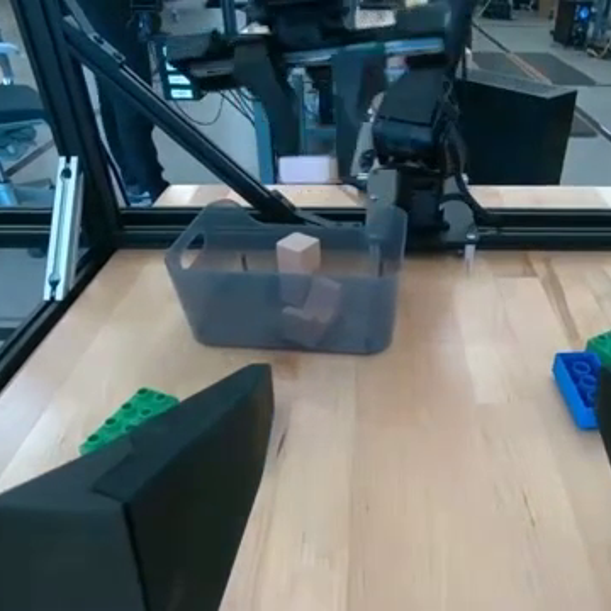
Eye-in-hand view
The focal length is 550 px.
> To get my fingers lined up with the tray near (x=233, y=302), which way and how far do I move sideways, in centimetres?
13.2 centimeters to the left
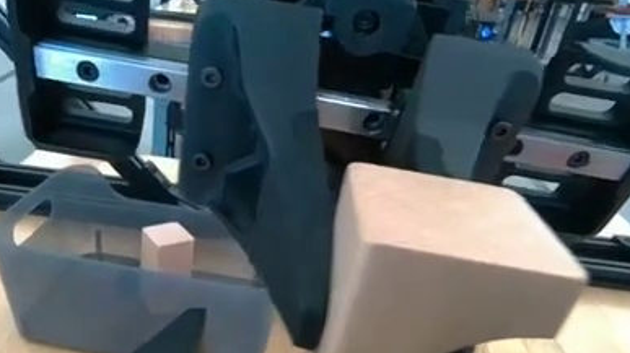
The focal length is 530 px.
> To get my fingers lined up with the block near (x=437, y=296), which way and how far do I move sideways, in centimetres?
1.8 centimeters to the right
